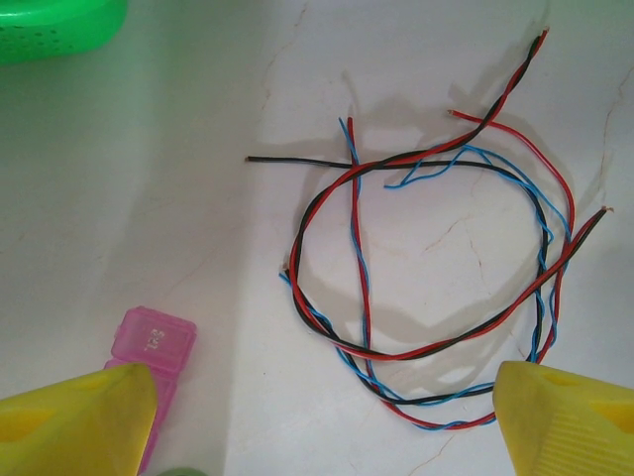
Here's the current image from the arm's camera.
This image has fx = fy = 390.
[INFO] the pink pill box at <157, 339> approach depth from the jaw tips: 9.8 cm
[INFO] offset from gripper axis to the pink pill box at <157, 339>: 9.1 cm to the left, then 7.1 cm down
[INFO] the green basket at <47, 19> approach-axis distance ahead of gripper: 9.4 cm
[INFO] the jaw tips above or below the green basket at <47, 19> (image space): below
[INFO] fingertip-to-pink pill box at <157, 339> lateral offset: 9.1 cm to the left
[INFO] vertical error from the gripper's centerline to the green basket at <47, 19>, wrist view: 8.3 cm up
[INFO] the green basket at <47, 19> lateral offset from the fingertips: 10.3 cm to the left
